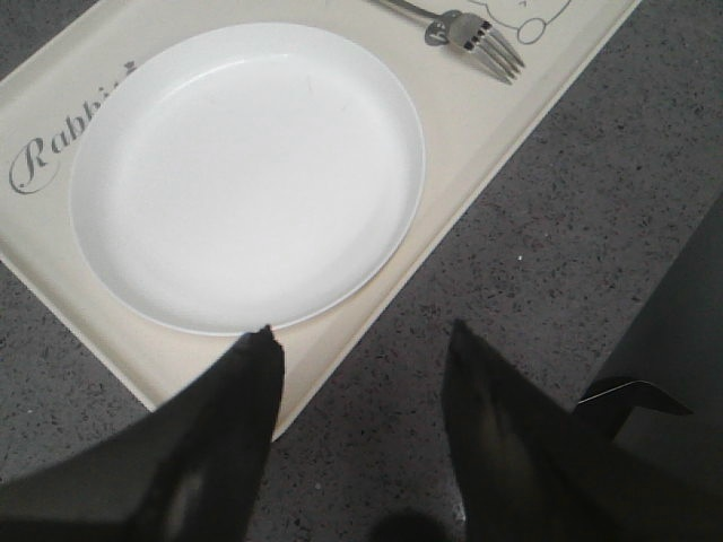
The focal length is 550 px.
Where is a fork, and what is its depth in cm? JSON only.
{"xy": [468, 33], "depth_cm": 32.3}
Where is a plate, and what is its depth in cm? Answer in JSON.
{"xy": [246, 181], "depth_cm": 30.3}
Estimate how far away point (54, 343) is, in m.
0.277
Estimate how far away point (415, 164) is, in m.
0.290
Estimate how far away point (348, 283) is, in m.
0.268
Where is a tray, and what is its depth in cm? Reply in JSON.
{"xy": [478, 119], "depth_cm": 30.8}
